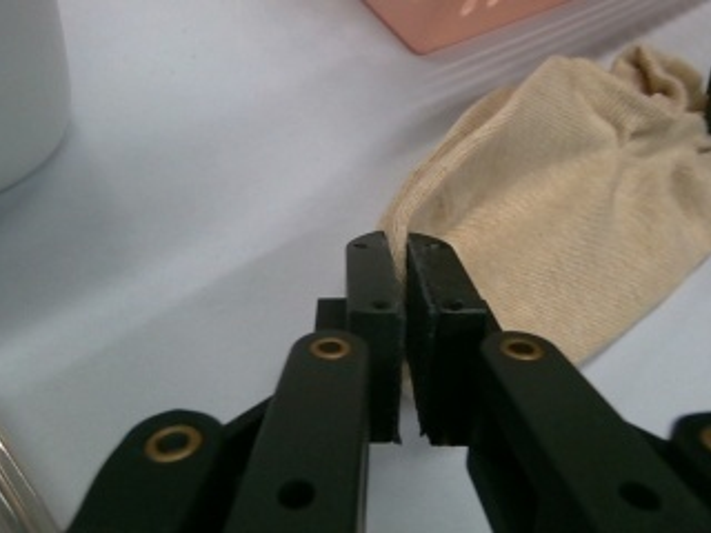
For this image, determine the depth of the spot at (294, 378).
Looks like 2.5 in.

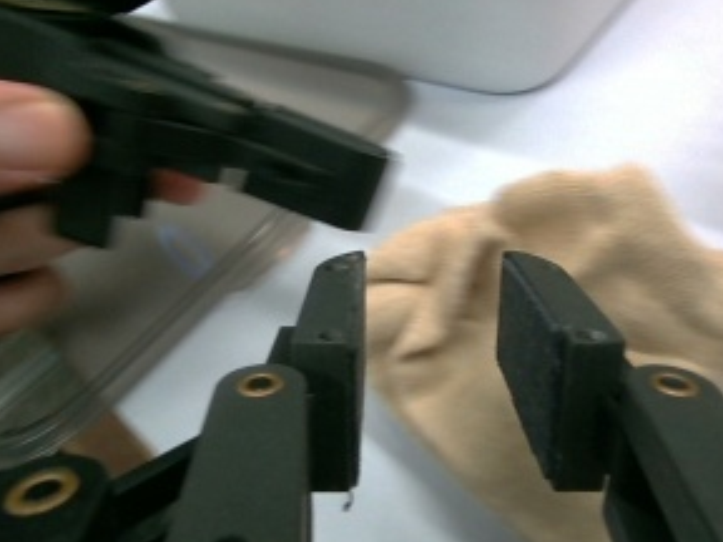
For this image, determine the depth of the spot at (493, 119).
Looks like 9.3 in.

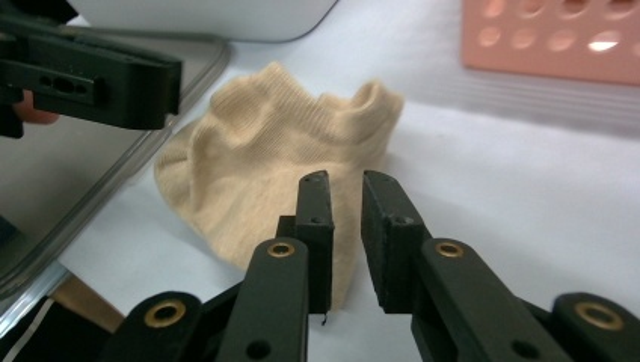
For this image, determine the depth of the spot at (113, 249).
Looks like 6.7 in.

